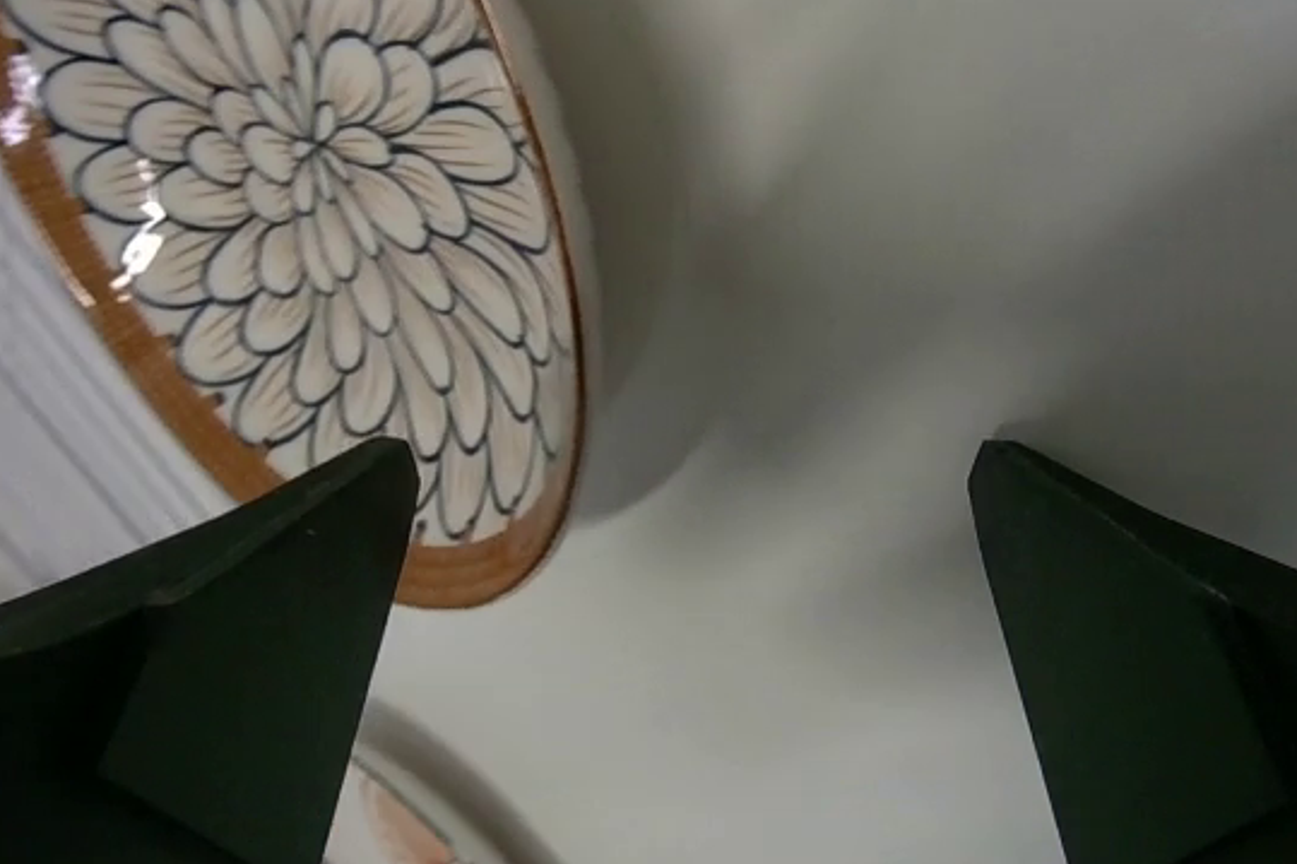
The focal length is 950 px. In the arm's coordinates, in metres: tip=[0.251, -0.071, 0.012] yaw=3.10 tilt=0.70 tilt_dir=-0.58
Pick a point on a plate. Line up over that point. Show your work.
Plate: at (292, 174)
Spot straight below the gripper: (775, 389)
Gap right in the picture ≈ -0.129 m
Gap up in the picture ≈ 0.015 m
Picture right, in the arm's axes = (cos(yaw), sin(yaw)) = (cos(3.10), sin(3.10)) = (-0.999, 0.042)
Picture up, in the arm's axes = (-sin(yaw), cos(yaw)) = (-0.042, -0.999)
Move = gap right · picture right + gap up · picture up = -0.129 · (-0.999, 0.042) + 0.015 · (-0.042, -0.999) = (0.128, -0.020) m
Goal = tip + move = (0.251, -0.071) + (0.128, -0.020) = (0.379, -0.091) m
Length of the move = √(0.128² + (-0.020)²) = 0.130 m
Lined up before the move (within 0.02 m)? 0.130 ≥ 0.02, so no
